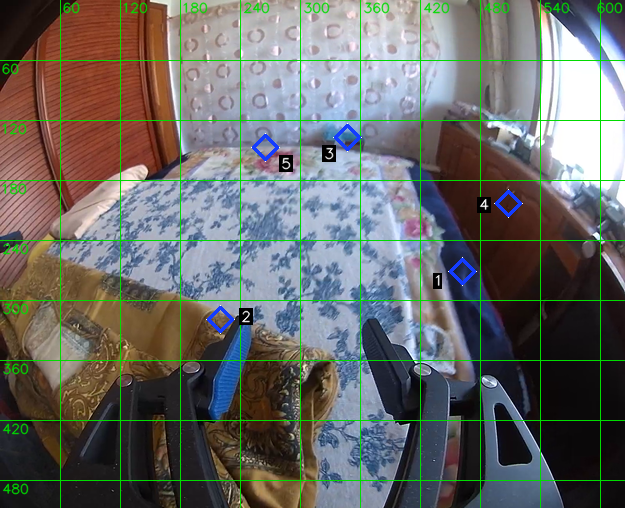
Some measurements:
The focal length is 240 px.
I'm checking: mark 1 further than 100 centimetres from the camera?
no
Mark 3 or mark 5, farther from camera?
mark 3
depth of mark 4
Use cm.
89.9
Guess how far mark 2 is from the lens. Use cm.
17.2
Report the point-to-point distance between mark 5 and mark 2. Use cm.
141.5
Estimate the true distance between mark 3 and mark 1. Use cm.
154.5
